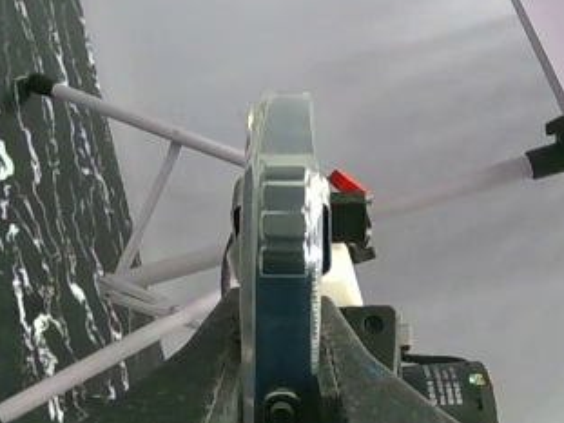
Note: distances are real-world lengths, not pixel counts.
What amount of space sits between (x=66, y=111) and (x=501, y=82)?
480 mm

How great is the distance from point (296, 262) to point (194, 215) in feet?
2.511

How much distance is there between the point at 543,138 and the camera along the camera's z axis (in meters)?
0.791

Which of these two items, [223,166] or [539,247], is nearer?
[539,247]

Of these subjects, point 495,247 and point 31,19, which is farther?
point 495,247

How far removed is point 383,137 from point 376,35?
0.122 m

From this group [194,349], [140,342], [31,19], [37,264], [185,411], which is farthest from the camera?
[31,19]

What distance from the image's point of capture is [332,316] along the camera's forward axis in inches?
4.97

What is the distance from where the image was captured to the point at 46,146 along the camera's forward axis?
0.673 metres

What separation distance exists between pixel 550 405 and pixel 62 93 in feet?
1.953

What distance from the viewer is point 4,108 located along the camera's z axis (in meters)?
0.613

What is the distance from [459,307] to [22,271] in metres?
0.457

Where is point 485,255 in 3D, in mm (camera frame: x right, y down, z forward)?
(223, 48, 775)

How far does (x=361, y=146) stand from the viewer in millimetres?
828

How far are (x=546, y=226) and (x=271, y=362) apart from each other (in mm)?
729

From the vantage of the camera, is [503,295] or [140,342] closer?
[140,342]

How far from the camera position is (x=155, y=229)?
2.820 feet

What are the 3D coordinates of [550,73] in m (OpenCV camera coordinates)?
(0.204, -0.105, 0.538)

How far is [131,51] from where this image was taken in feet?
2.914

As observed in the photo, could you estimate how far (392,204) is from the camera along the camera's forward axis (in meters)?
0.581

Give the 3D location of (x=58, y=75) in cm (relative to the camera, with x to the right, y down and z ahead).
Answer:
(-23.4, -14.3, 75.0)

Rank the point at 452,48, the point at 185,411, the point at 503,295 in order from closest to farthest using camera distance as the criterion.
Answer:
the point at 185,411 < the point at 503,295 < the point at 452,48

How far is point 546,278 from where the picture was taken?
0.762 m
